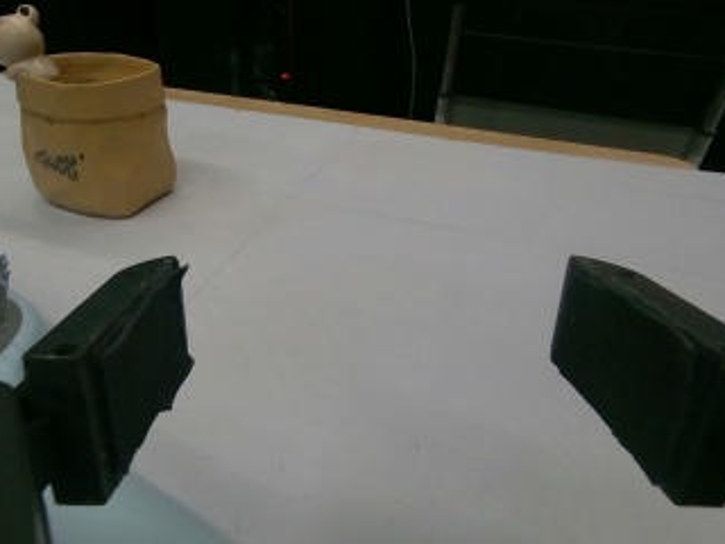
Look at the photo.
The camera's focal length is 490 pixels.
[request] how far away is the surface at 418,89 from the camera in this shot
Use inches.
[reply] The camera is 65.0 inches from the surface at 418,89.
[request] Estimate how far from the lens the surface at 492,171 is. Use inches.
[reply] The depth is 14.2 inches.
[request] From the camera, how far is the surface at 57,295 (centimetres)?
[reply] 21.7 centimetres.
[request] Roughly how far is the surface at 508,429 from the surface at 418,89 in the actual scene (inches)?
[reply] Around 64.0 inches, point to point.
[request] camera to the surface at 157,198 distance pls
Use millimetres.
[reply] 294 millimetres, roughly.
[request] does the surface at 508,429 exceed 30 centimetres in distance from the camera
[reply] No
